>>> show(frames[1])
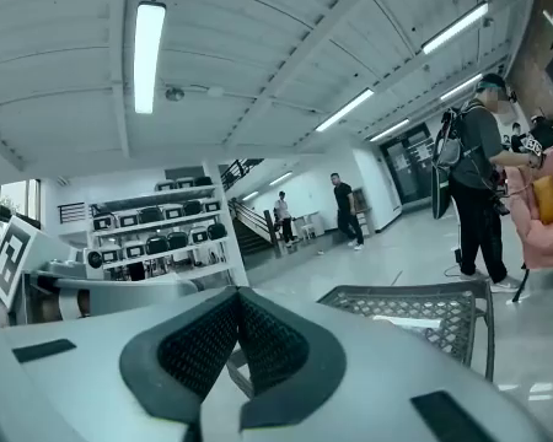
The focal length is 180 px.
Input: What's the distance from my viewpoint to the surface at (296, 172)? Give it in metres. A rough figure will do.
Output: 5.9 metres.
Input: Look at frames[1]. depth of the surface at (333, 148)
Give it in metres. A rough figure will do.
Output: 5.2 metres.
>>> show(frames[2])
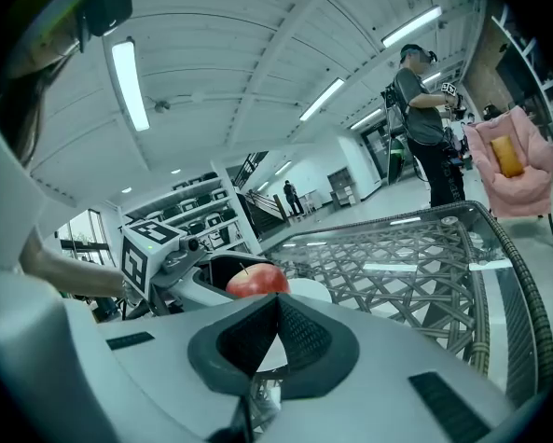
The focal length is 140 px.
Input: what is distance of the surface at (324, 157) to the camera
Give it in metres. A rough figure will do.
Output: 4.7 metres.
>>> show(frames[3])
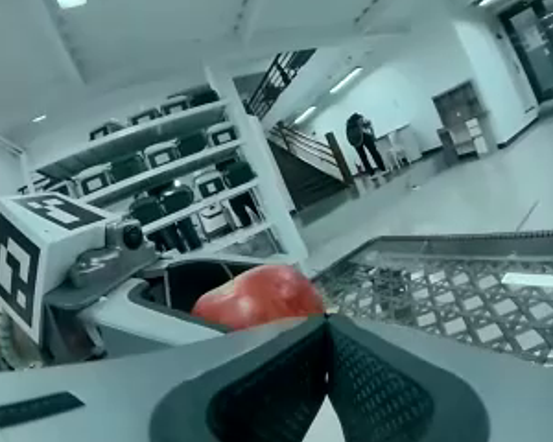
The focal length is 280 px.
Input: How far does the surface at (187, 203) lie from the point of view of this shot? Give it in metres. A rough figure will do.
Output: 2.6 metres.
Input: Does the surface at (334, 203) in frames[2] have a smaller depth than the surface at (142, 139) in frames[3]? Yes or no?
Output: No.
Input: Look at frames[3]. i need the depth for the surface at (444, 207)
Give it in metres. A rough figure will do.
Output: 2.6 metres.
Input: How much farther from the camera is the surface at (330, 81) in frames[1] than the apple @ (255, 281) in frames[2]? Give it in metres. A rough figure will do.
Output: 2.4 metres.
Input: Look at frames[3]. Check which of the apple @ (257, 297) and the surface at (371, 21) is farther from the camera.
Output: The surface at (371, 21).
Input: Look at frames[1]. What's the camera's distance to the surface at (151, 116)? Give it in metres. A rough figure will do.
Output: 2.0 metres.
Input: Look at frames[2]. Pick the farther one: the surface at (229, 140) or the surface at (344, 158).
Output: The surface at (344, 158).
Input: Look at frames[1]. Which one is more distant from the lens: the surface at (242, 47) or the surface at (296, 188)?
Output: The surface at (296, 188).
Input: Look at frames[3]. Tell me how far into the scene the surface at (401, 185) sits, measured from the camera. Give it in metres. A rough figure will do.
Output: 4.2 metres.
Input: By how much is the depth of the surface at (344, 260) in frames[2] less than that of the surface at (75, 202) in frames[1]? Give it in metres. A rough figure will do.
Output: 4.5 metres.
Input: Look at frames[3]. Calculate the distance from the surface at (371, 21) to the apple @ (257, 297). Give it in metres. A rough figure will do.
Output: 4.9 metres.
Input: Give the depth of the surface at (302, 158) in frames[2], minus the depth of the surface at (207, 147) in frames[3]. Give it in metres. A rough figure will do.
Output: 2.5 metres.
